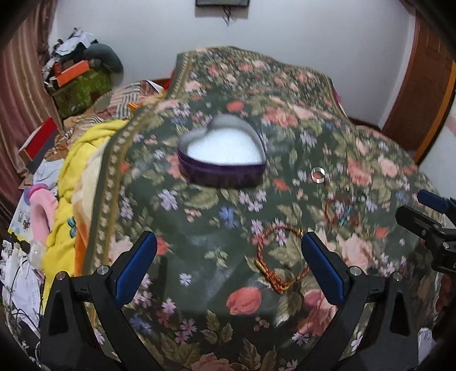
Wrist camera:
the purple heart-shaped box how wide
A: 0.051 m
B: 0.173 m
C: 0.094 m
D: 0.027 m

C

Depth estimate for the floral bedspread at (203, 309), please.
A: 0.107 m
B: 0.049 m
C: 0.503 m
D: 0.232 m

A

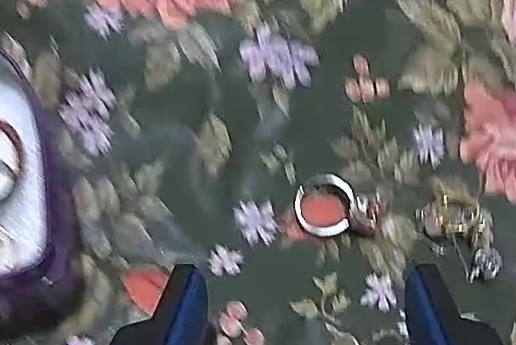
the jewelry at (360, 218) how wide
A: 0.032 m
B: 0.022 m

B

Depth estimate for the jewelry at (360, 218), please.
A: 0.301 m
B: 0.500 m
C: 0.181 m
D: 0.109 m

C

